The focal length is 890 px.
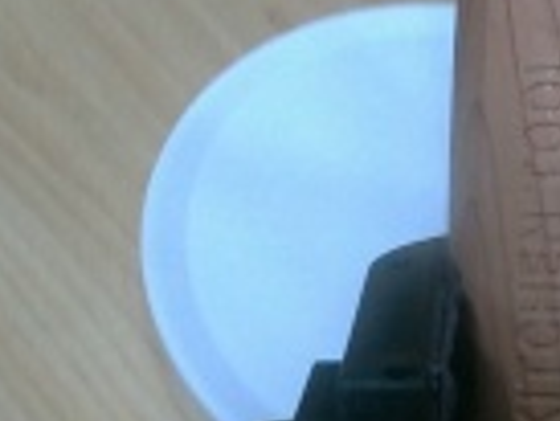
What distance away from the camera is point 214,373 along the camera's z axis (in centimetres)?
24.7

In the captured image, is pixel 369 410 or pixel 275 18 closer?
pixel 369 410

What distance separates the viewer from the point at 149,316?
273mm

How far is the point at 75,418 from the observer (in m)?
0.253

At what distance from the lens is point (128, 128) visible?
0.320m

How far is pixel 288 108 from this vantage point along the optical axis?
30.9 centimetres

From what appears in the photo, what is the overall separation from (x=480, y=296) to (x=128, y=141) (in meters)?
0.237

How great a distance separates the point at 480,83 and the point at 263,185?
0.198 meters

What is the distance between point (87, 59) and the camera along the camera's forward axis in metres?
0.341

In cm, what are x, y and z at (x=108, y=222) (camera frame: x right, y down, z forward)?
(-5.2, 0.4, 29.5)

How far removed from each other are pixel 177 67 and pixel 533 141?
26.1 centimetres

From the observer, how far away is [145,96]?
0.330m

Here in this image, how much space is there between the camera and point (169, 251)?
273mm

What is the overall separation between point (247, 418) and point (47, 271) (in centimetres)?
8.3

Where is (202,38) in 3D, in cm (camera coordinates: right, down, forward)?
(-2.7, -6.3, 34.8)

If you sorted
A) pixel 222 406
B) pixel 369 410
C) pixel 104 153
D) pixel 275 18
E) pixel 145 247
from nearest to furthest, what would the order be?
pixel 369 410 < pixel 222 406 < pixel 145 247 < pixel 104 153 < pixel 275 18

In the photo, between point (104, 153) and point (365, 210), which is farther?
point (104, 153)
